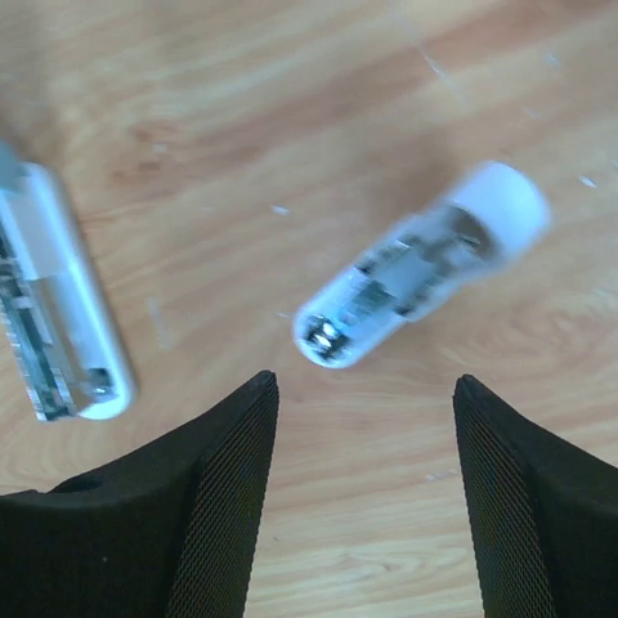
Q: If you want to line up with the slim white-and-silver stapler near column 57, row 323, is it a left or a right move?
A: The answer is left.
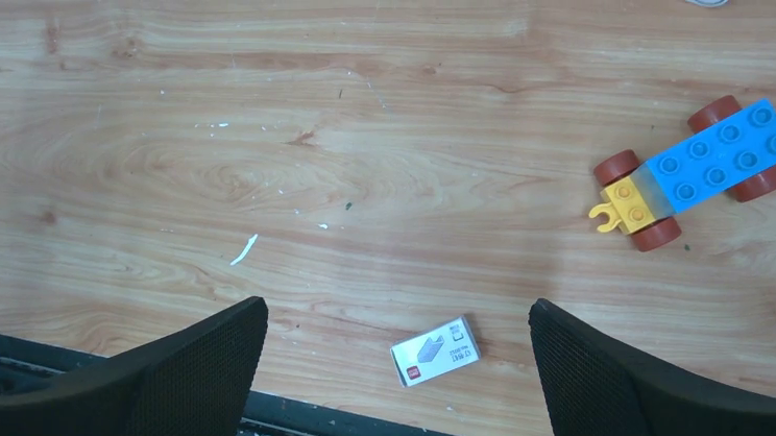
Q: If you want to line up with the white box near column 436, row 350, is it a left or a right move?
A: The answer is right.
